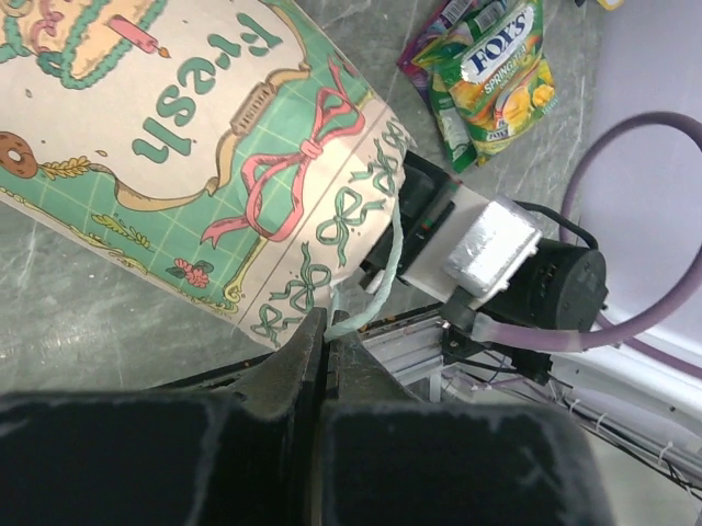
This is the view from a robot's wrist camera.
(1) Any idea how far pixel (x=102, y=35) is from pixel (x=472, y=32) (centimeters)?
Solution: 39.6 centimeters
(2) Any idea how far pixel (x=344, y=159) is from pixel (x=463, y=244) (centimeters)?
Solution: 6.2 centimeters
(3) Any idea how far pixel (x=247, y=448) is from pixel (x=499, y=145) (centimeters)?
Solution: 51.4 centimeters
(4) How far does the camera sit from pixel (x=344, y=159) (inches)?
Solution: 6.9 inches
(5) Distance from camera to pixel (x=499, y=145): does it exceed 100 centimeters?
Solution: No
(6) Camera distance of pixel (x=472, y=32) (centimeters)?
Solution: 44.0 centimeters
